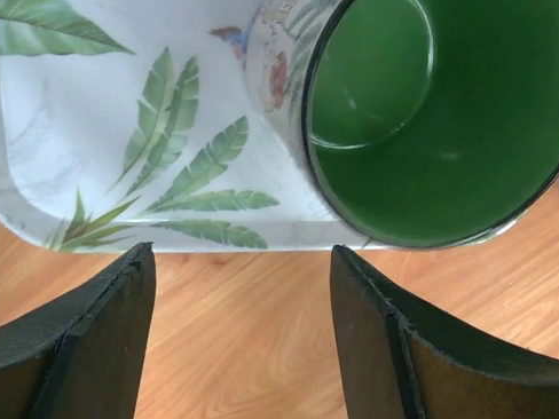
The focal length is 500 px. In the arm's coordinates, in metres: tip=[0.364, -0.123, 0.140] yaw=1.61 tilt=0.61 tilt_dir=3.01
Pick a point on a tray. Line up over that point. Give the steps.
Tray: at (131, 153)
Spot straight below the gripper: (215, 162)
Gap right in the picture ≈ -0.044 m
Gap up in the picture ≈ 0.006 m
Picture right, in the arm's axes = (cos(yaw), sin(yaw)) = (cos(1.61), sin(1.61)) = (-0.039, 0.999)
Picture up, in the arm's axes = (-sin(yaw), cos(yaw)) = (-0.999, -0.039)
Move = gap right · picture right + gap up · picture up = -0.044 · (-0.039, 0.999) + 0.006 · (-0.999, -0.039) = (-0.004, -0.044) m
Goal = tip + move = (0.364, -0.123) + (-0.004, -0.044) = (0.360, -0.167) m
Length of the move = √((-0.004)² + (-0.044)²) = 0.044 m
Lined up before moving (within 0.02 m)? 0.044 ≥ 0.02, so no
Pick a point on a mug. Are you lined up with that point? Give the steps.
Mug: at (424, 64)
Spot straight below the gripper: (215, 162)
Gap right in the picture ≈ 0.103 m
Gap up in the picture ≈ 0.053 m
Picture right, in the arm's axes = (cos(yaw), sin(yaw)) = (cos(1.61), sin(1.61)) = (-0.039, 0.999)
Picture up, in the arm's axes = (-sin(yaw), cos(yaw)) = (-0.999, -0.039)
Move = gap right · picture right + gap up · picture up = 0.103 · (-0.039, 0.999) + 0.053 · (-0.999, -0.039) = (-0.057, 0.101) m
Goal = tip + move = (0.364, -0.123) + (-0.057, 0.101) = (0.307, -0.022) m
Length of the move = √((-0.057)² + 0.101²) = 0.116 m
Lined up (within 0.02 m)? 0.116 ≥ 0.02, so no
